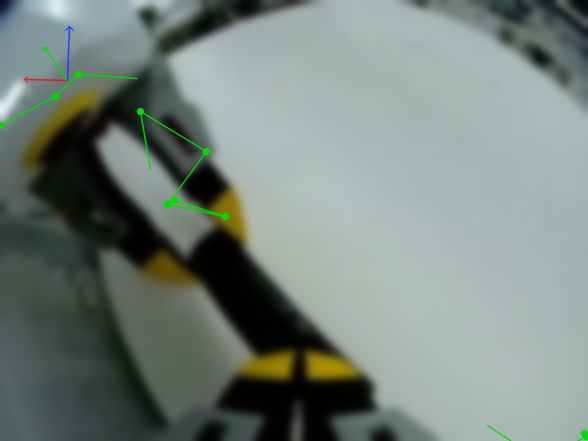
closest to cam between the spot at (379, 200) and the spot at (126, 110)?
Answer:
the spot at (126, 110)
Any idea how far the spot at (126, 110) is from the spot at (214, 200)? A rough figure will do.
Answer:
Close to 3 in.
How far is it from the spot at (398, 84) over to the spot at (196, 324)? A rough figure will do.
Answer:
It's about 13 in.
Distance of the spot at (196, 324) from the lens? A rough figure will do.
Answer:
Close to 6 in.
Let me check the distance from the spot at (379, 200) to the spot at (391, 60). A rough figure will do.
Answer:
They're about 11 in apart.
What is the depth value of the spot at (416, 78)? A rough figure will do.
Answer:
Roughly 10 in from the viewpoint.
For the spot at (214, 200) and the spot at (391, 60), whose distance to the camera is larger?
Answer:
It would be the spot at (391, 60).
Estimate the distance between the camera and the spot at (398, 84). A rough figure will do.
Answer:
10 in or so.
